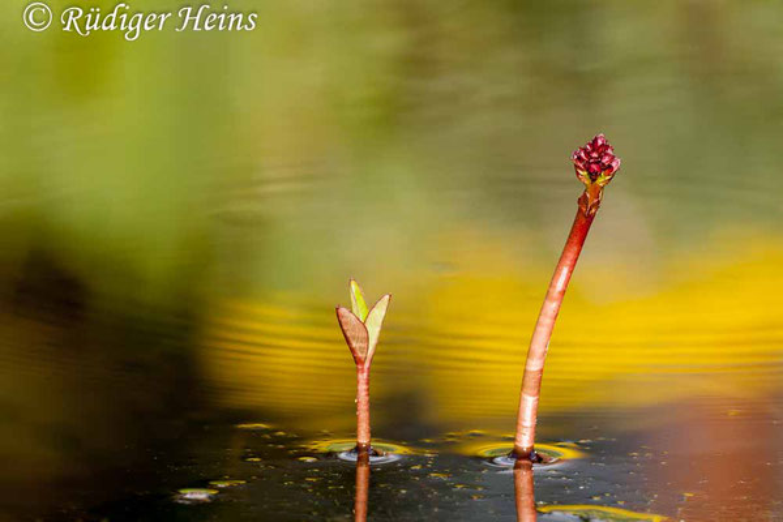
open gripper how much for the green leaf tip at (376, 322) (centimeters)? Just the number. 0.6
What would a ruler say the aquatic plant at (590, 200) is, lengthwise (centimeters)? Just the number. 9.6
